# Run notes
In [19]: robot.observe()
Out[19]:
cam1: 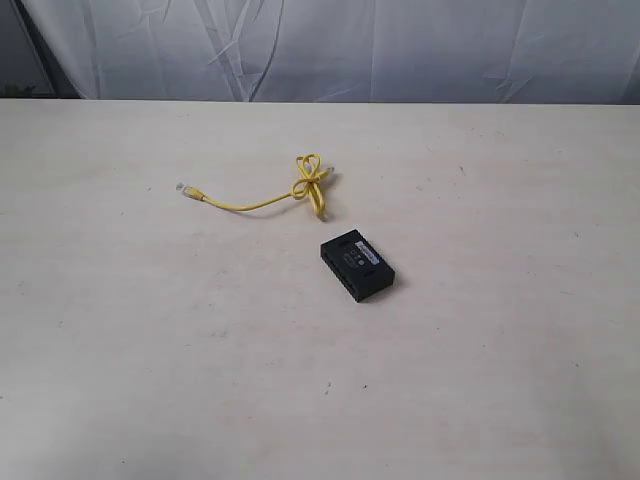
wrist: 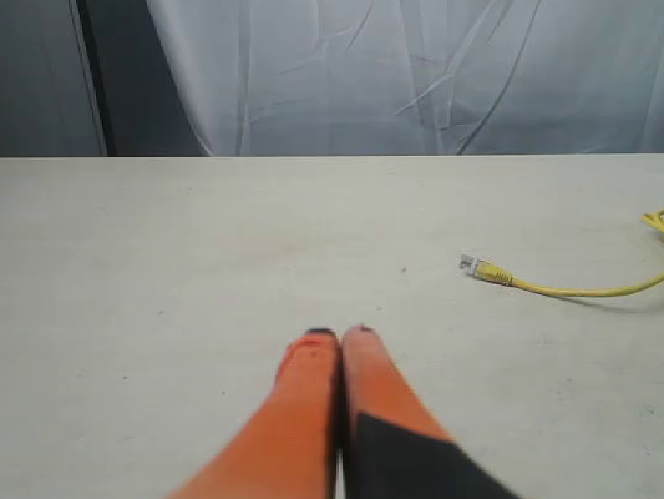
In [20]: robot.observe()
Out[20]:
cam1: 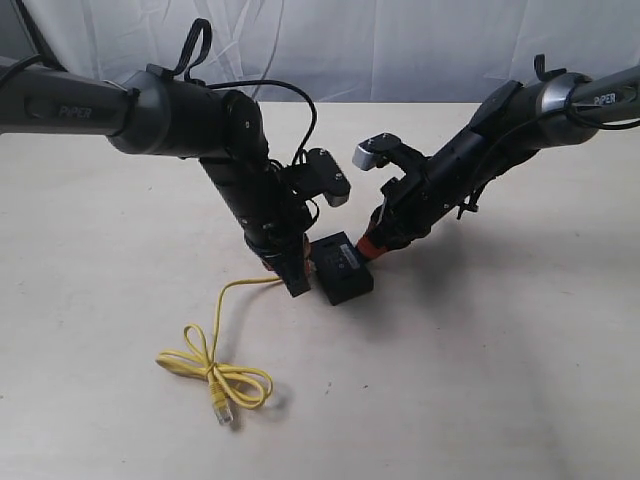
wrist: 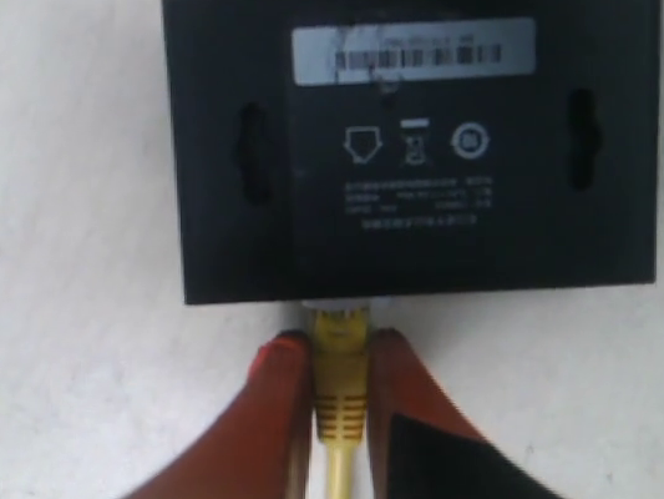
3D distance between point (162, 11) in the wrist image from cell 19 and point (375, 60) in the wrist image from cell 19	251 mm.
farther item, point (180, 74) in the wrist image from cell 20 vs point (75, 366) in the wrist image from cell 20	Point (75, 366) in the wrist image from cell 20.
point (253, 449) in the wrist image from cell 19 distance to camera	78 mm.
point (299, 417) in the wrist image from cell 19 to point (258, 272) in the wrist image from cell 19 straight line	413 mm.
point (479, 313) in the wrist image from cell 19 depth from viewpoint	449 mm.
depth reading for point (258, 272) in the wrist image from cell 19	494 mm.
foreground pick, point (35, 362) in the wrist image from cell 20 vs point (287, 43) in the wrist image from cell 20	Point (287, 43) in the wrist image from cell 20.
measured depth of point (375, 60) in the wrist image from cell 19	727 mm.
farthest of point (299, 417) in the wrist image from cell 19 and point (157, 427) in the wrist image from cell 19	Point (157, 427) in the wrist image from cell 19.
